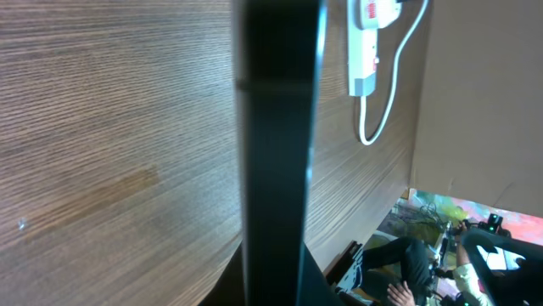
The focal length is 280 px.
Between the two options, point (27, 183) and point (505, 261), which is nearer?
point (27, 183)

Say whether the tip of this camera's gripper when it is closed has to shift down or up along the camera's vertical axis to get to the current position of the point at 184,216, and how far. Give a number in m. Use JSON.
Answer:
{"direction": "down", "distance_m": 0.024}

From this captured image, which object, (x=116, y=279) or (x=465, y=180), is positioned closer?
(x=116, y=279)

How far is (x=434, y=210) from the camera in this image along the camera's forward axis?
86.99 inches

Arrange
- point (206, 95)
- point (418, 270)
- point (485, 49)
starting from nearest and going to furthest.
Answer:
point (206, 95)
point (485, 49)
point (418, 270)

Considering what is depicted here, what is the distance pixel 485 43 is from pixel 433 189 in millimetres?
425

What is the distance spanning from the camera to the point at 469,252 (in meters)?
0.237

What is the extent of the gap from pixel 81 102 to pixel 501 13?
2.566 ft

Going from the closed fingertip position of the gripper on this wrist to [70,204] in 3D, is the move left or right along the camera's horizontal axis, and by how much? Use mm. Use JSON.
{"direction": "left", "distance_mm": 134}

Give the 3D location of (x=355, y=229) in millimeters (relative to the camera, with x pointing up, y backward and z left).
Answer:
(-165, -598, -181)

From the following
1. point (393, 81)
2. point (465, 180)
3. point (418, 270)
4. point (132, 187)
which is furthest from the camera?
point (418, 270)

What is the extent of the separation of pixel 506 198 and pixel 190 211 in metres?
0.845

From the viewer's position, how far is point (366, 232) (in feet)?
2.176

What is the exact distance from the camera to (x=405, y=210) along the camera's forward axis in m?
2.351

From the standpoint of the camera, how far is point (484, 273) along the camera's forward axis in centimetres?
23.7

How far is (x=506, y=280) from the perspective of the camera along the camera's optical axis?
0.234 metres

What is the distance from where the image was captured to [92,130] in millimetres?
184

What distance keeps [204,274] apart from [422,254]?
1694mm

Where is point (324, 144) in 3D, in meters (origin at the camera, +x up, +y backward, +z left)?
(0.015, -0.420, -0.080)

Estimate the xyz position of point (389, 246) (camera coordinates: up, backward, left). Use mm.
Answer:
(-581, -1712, -731)

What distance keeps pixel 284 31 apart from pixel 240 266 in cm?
5.6

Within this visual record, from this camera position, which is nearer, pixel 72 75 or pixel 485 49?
pixel 72 75

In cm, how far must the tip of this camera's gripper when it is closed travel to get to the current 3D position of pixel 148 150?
15.9

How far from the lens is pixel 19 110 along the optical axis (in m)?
0.155

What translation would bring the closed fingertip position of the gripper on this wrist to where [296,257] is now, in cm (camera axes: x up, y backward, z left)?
(1.1, 3.6, -0.6)

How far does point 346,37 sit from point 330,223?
309 millimetres

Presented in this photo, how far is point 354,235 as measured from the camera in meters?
0.601
